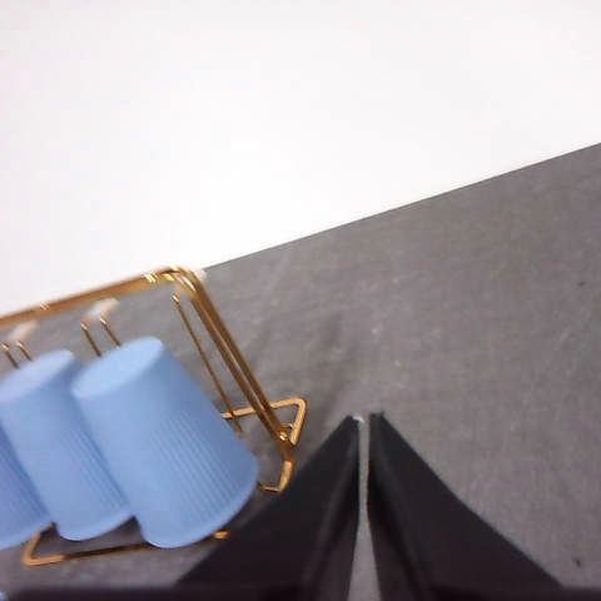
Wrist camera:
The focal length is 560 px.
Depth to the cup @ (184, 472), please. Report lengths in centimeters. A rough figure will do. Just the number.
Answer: 34
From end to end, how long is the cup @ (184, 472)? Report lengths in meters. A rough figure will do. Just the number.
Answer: 0.13
